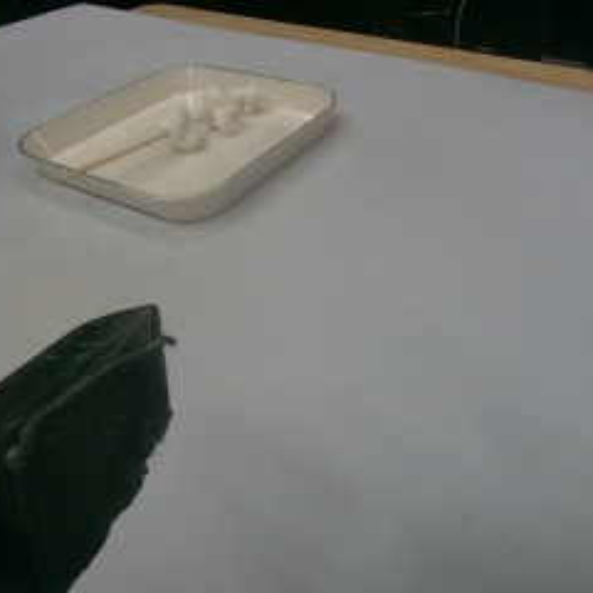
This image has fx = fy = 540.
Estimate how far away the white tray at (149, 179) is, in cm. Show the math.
Actual span ≈ 16.0 cm
Opposite edges: (80, 189), (316, 86)
Span in pixels = √((316 − 80)² + (189 − 86)²) = 257 px
Depth = focal length × actual span / span in pixels = 540 × 16.0 / 257 = 33.6 cm
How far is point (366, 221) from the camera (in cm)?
27.0
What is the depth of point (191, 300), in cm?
23.1
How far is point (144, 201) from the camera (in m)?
0.267
